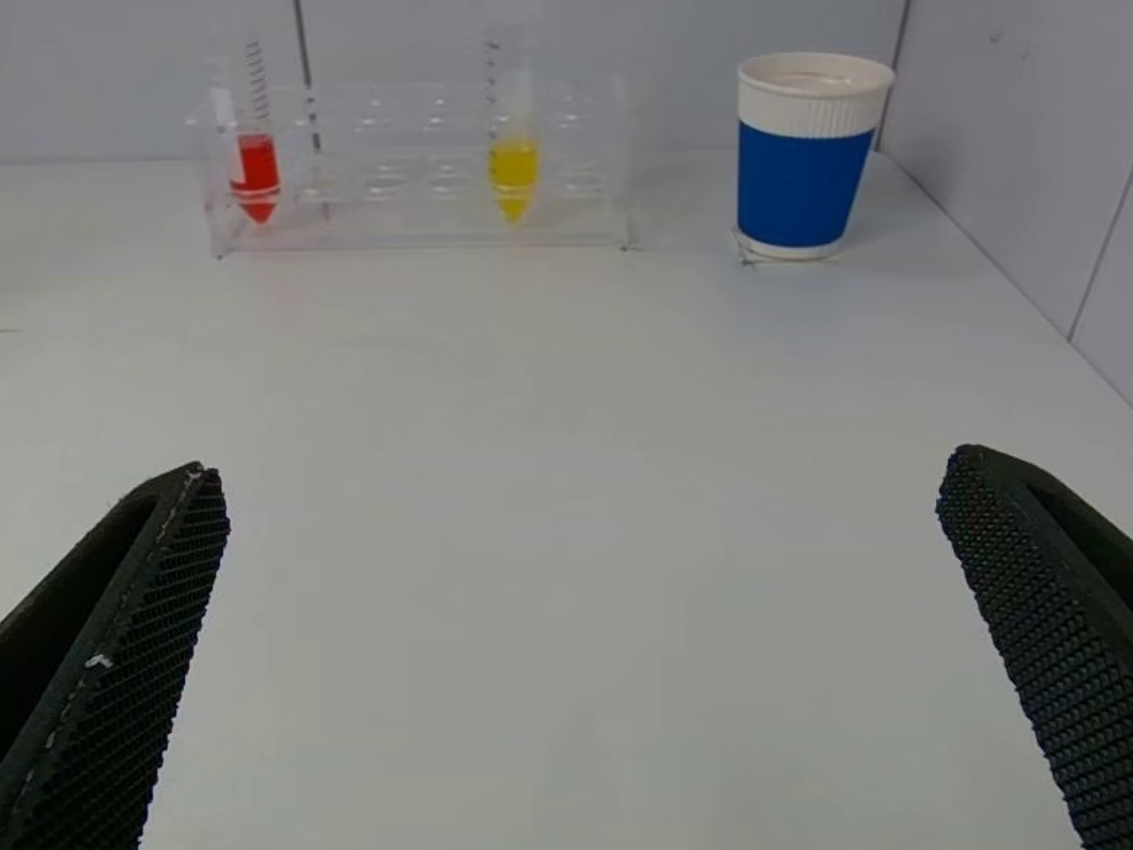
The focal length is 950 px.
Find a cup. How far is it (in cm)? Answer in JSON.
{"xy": [811, 94], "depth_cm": 45.4}
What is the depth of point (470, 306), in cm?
47.5
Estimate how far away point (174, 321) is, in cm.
46.9
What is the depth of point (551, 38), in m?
0.627
